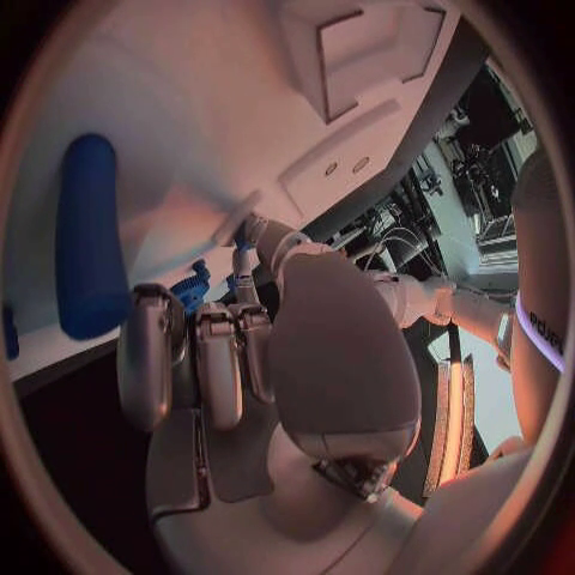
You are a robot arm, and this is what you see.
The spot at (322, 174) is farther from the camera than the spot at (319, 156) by 2.3 cm.
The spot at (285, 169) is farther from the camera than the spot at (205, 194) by 2.3 cm.
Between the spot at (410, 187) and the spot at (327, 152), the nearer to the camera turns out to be the spot at (327, 152).
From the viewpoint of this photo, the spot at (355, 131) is 9.2 cm away.
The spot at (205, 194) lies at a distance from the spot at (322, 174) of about 9.7 cm.
